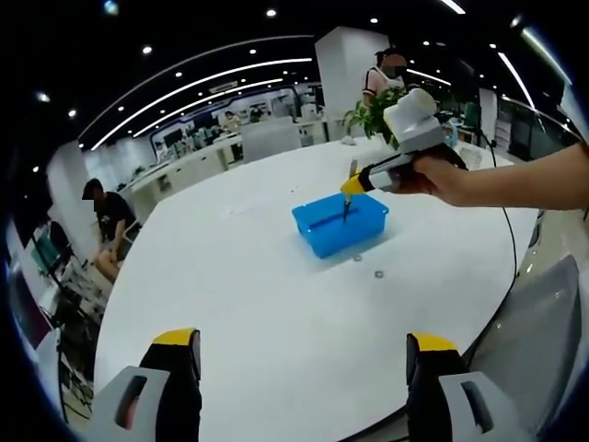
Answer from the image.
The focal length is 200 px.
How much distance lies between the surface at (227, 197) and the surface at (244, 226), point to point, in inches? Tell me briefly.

Around 10.1 inches.

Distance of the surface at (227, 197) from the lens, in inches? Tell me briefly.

Around 26.6 inches.

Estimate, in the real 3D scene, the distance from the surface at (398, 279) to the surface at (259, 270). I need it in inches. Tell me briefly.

My estimate is 9.8 inches.

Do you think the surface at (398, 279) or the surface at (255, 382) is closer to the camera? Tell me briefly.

The surface at (255, 382), I think.

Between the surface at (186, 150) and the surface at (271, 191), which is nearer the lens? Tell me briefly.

The surface at (271, 191), it seems.

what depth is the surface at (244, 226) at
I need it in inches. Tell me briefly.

19.3 inches.

